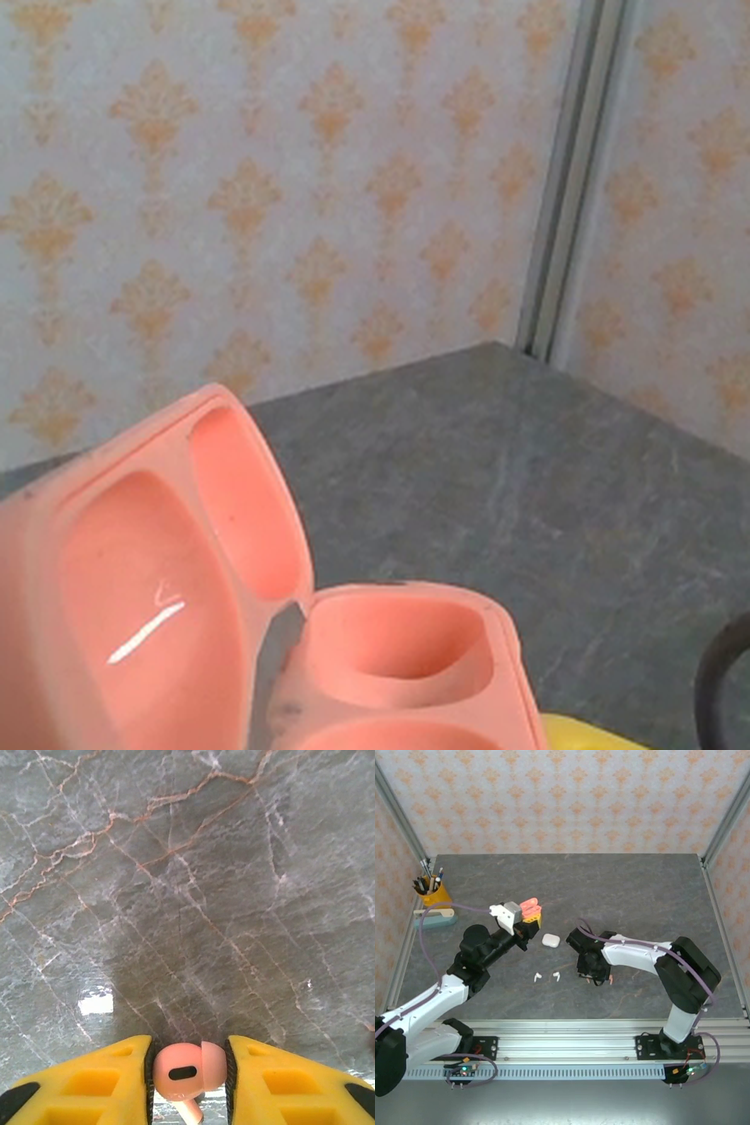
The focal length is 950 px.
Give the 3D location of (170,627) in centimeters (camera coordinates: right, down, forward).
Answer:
(-1.5, 1.9, 7.0)

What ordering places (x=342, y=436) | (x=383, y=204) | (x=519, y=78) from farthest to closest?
(x=519, y=78)
(x=383, y=204)
(x=342, y=436)

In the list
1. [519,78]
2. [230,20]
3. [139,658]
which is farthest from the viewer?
[519,78]

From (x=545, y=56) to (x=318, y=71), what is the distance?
24.5 centimetres

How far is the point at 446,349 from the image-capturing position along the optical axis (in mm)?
873

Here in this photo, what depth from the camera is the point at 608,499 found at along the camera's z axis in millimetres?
662

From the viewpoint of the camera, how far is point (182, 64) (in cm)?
58.9

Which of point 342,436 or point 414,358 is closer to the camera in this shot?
point 342,436

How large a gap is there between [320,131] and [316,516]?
274 mm

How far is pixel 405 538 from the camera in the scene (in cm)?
58.7

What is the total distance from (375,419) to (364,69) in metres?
0.256

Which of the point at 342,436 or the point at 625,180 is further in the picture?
the point at 625,180

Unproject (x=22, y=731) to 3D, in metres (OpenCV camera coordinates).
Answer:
(-0.018, 0.018, 0.047)

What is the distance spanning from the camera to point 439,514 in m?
0.619

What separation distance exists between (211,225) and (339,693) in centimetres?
59.3

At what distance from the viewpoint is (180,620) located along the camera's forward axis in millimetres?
71

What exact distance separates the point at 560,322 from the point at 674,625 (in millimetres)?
428

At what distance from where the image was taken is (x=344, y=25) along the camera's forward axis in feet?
2.168

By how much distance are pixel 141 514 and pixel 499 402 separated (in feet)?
2.380

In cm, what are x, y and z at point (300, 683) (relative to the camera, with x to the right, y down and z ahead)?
(-0.6, 2.5, 7.6)

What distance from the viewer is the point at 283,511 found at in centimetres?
9.2

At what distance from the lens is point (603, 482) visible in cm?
68.4

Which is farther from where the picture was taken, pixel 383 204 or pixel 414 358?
pixel 414 358
